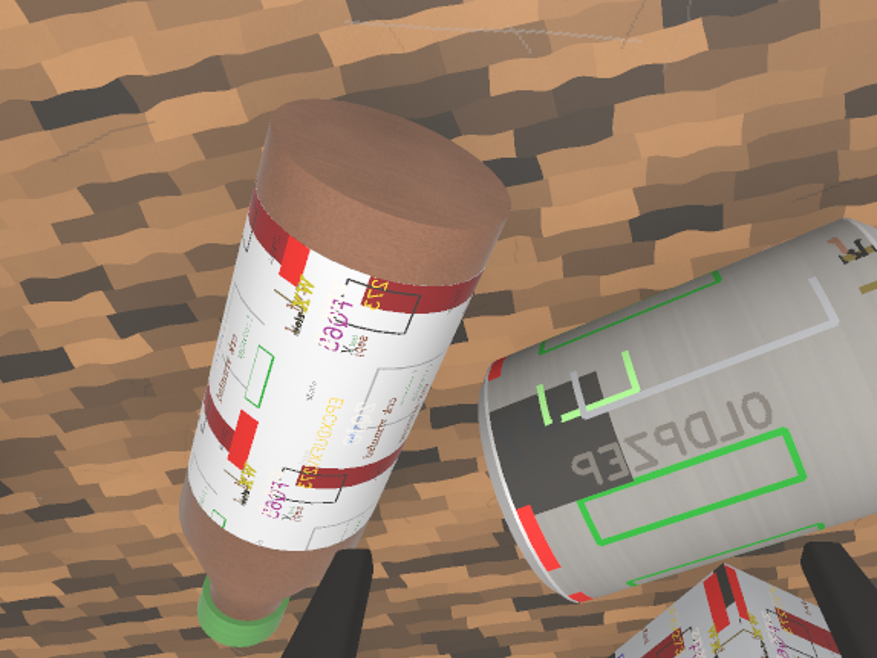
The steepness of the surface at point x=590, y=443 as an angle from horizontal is 47°.
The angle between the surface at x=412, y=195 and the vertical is 0°.
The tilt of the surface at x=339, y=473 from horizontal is 25°.
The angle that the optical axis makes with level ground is 57°.
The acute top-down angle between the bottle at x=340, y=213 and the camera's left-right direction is 70°.
